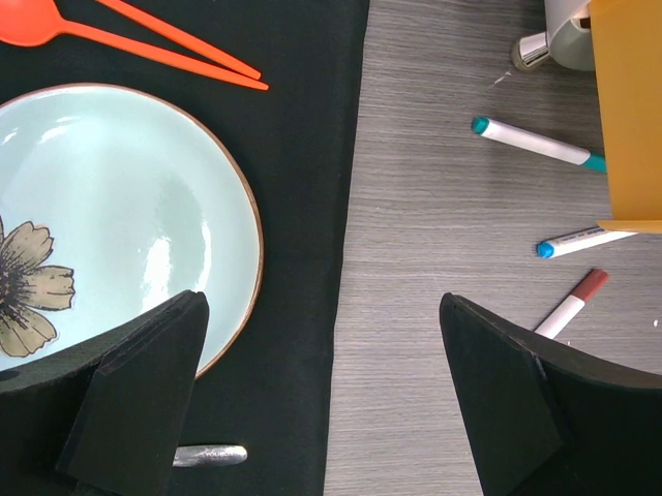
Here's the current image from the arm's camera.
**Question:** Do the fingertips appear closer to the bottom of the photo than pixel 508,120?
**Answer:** Yes.

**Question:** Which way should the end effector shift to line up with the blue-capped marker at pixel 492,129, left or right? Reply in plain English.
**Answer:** To line up with the blue-capped marker at pixel 492,129, the gripper must shift right.

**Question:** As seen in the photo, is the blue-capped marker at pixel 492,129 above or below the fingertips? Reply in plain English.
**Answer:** In the photo, the blue-capped marker at pixel 492,129 is above the fingertips.

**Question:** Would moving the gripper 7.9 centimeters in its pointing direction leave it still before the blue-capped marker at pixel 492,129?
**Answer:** Yes

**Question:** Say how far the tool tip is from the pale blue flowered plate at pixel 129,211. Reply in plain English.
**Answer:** The distance from the fingertips to the pale blue flowered plate is 17.5 centimeters.

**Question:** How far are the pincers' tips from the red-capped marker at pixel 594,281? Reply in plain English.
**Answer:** Right now, the red-capped marker at pixel 594,281 is 26.9 centimeters from the gripper tips.

